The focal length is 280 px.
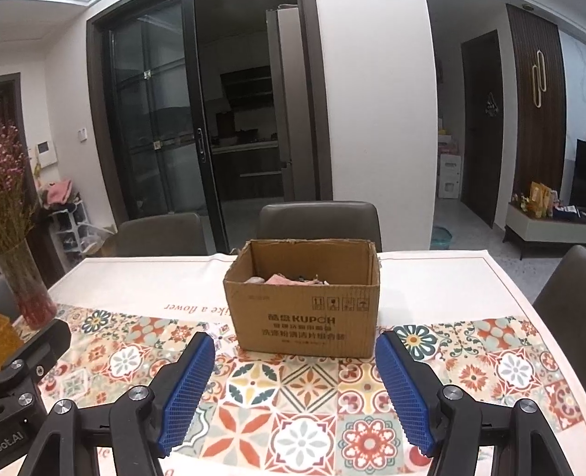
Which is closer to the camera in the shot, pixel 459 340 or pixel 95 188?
pixel 459 340

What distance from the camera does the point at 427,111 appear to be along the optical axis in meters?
1.272

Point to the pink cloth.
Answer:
[283, 279]

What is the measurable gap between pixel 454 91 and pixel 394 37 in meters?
2.547

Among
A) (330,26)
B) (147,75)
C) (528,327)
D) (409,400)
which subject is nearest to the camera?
(409,400)

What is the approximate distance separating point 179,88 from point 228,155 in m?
2.018

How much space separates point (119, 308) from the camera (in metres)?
0.621

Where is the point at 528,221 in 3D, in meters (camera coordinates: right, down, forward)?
(1.897, -0.176, 1.719)

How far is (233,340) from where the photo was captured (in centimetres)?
50.3

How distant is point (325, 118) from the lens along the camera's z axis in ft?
4.528

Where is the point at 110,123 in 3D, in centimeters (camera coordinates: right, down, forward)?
(-127.9, -83.9, 159.5)

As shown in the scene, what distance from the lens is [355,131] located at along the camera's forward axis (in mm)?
1385

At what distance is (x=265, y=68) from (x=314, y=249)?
132.37 inches

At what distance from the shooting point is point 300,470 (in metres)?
0.267

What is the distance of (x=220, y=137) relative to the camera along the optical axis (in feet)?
12.031

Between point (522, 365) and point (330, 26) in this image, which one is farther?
point (330, 26)

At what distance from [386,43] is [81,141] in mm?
2060

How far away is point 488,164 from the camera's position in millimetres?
2496
